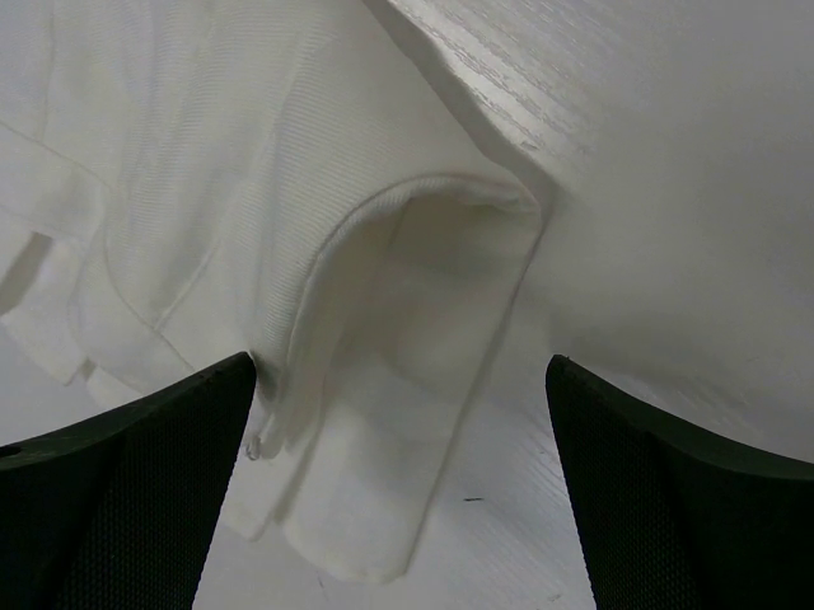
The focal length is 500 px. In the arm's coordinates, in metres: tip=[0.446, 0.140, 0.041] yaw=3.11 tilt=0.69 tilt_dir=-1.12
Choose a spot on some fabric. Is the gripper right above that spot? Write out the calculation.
Fabric: at (235, 174)
Where the gripper would land: (426, 340)
Gap right in the image ≈ -0.044 m
Gap up in the image ≈ 0.056 m
Image right, in the arm's axes = (cos(yaw), sin(yaw)) = (cos(3.11), sin(3.11)) = (-1.000, 0.032)
Image up, in the arm's axes = (-sin(yaw), cos(yaw)) = (-0.032, -1.000)
Move = gap right × image right + gap up × image up = -0.044 × (-1.000, 0.032) + 0.056 × (-0.032, -1.000) = (0.042, -0.057) m
Goal = tip + move = (0.446, 0.140) + (0.042, -0.057) = (0.488, 0.083) m
Distance to move = √(0.042² + (-0.057)²) = 0.071 m
Lined up (within 0.02 m)? 0.071 ≥ 0.02, so no
